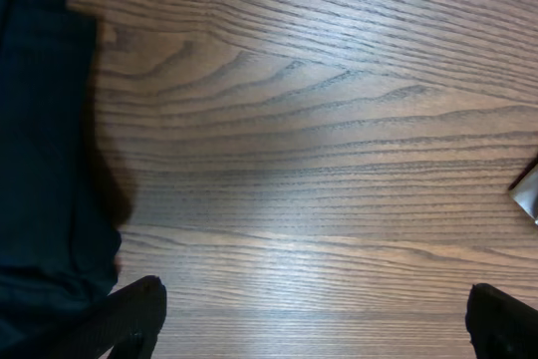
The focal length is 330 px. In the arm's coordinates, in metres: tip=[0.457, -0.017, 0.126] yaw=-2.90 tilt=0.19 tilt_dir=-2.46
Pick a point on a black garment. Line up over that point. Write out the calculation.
Black garment: at (60, 239)
Spot straight below the gripper: (283, 159)
Offset right in the picture ≈ -0.126 m
Offset up in the picture ≈ -0.029 m
Picture right, in the arm's axes = (cos(yaw), sin(yaw)) = (cos(-2.90), sin(-2.90)) = (-0.971, -0.239)
Picture up, in the arm's axes = (-sin(yaw), cos(yaw)) = (0.239, -0.971)
Move = offset right × picture right + offset up × picture up = -0.126 × (-0.971, -0.239) + (-0.029) × (0.239, -0.971) = (0.115, 0.058) m
New position = tip + move = (0.457, -0.017) + (0.115, 0.058) = (0.572, 0.041) m
Distance to move = √(0.115² + 0.058²) = 0.129 m
Lined up to begin with (within 0.02 m)? 0.129 ≥ 0.02, so no
